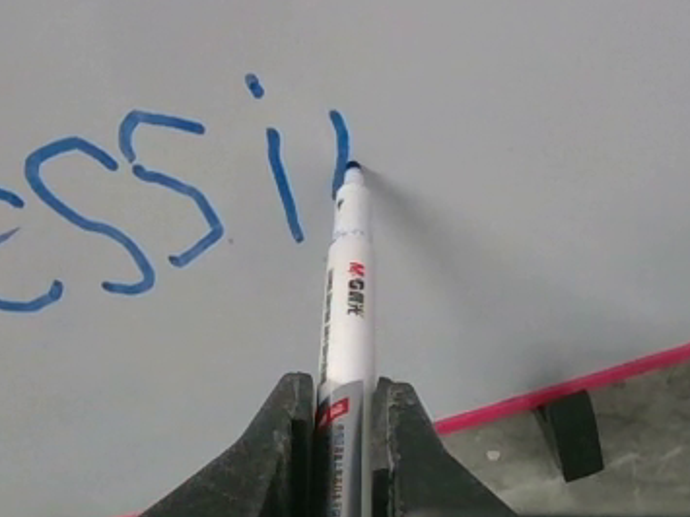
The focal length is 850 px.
Question: I'd like the distance from the camera to the point at (138, 243). Measure in centimetres.
Answer: 19.5 cm

Question: Determine the distance from the point at (486, 424) to the point at (63, 457). Measure in centimetres.
Answer: 13.1 cm

Question: What depth does the camera see the point at (622, 201) at, in centimetres?
Answer: 20.1 cm

Question: What depth does the camera see the point at (253, 304) at, in centimetres?
Answer: 20.6 cm

Question: distance from camera to the point at (63, 457), in centimetres?
Answer: 22.5 cm

